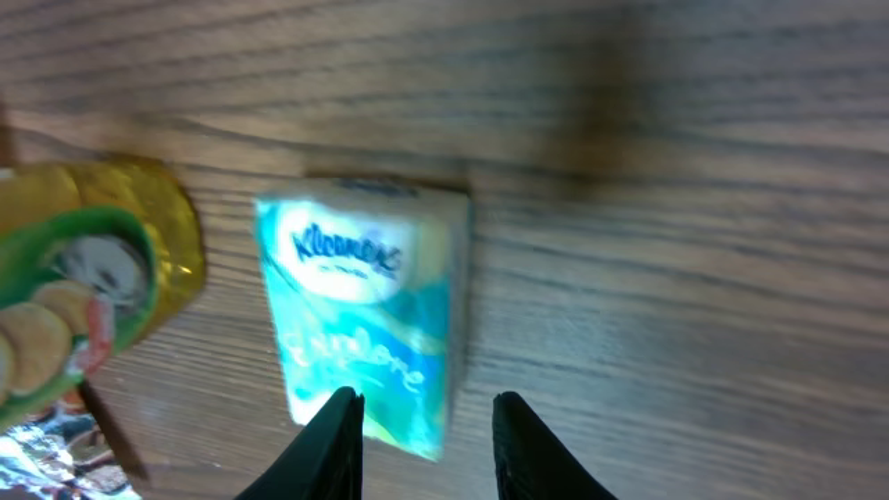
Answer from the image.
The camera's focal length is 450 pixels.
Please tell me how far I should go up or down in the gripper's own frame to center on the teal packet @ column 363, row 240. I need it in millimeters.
up 28 mm

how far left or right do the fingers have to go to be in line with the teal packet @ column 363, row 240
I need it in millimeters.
left 18 mm

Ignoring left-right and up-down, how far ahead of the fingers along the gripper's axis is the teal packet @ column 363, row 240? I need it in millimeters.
26 mm

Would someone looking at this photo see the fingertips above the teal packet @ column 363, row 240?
no

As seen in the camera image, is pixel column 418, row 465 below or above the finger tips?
below

